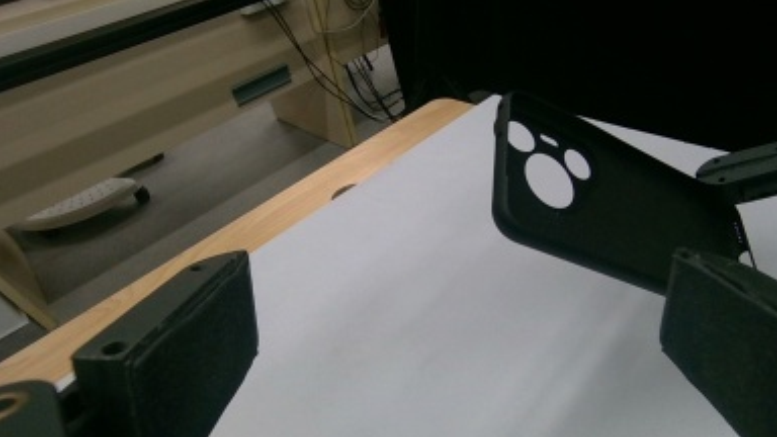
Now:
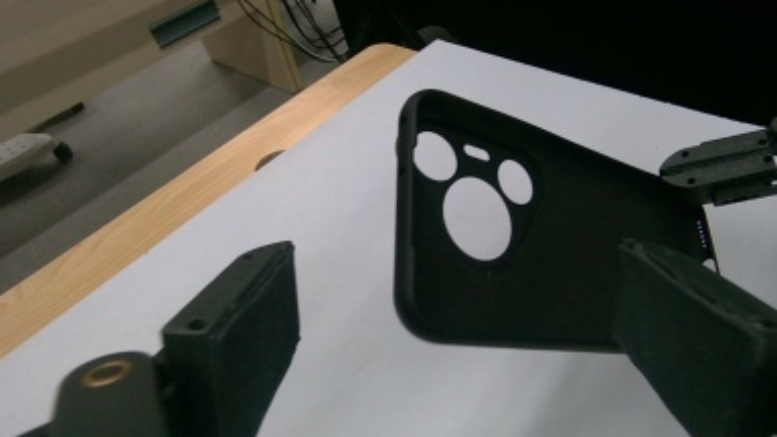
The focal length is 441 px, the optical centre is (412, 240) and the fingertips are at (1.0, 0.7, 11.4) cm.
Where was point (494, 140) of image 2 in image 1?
[562, 134]
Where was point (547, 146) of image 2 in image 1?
[601, 143]
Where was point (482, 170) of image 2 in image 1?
[553, 152]
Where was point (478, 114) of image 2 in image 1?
[553, 113]
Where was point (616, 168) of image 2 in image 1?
[657, 166]
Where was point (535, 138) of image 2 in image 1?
[593, 136]
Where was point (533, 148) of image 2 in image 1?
[591, 143]
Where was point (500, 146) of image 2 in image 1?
[566, 139]
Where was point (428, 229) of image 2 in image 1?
[515, 174]
